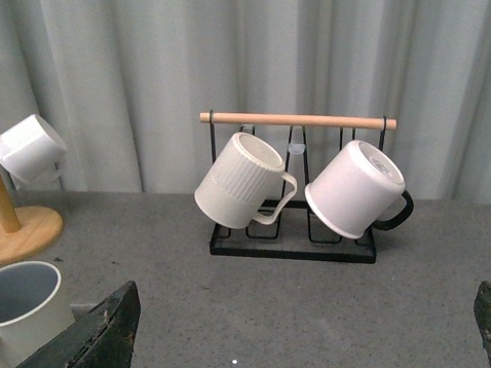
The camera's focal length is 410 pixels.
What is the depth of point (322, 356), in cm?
42.1
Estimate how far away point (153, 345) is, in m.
0.432
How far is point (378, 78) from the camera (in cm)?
61.3
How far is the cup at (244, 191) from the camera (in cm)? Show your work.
Real span ≈ 11.8 cm
Opposite edges: (222, 224), (274, 149)
Span in the image = √((274 - 222)² + (224 - 149)²) = 91 px
Distance from the camera = focal length · real span / span in the image = 410 · 11.8 / 91 = 53.2 cm
